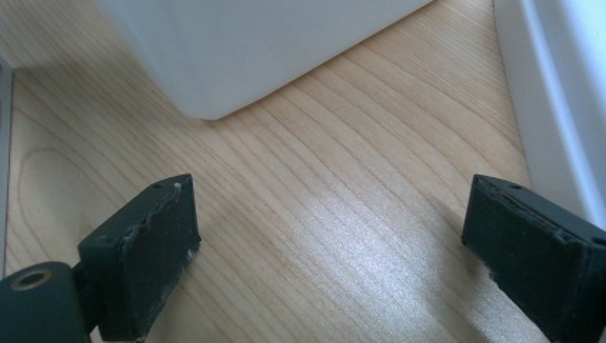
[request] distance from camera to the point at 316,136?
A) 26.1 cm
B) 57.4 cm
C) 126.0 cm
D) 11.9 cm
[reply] D
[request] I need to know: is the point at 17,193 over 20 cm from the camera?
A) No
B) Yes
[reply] A
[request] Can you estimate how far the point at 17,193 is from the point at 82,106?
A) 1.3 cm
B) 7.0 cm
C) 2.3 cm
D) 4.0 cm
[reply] D
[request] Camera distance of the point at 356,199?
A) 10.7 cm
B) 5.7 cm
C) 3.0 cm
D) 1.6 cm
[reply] A
